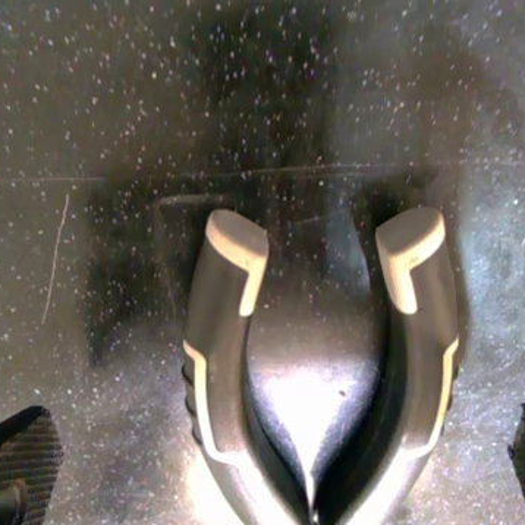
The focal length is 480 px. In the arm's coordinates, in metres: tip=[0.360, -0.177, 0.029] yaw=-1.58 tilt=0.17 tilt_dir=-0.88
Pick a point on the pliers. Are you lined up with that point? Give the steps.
Pliers: pixel (370, 475)
Spot straight below the gripper: (270, 384)
Error right in the picture ≈ 0.022 m
Error up in the picture ≈ -0.017 m
Picture right, in the arm's axes = (cos(yaw), sin(yaw)) = (cos(-1.58), sin(-1.58)) = (-0.009, -1.000)
Picture up, in the arm's axes = (-sin(yaw), cos(yaw)) = (1.000, -0.009)
Move = error right × picture right + error up × picture up = 0.022 × (-0.009, -1.000) + (-0.017) × (1.000, -0.009) = (-0.017, -0.022) m
Target = tip + move = (0.360, -0.177) + (-0.017, -0.022) = (0.343, -0.199) m
Length of the move = √((-0.017)² + (-0.022)²) = 0.028 m
Lined up (within 0.02 m)? 0.028 ≥ 0.02, so no
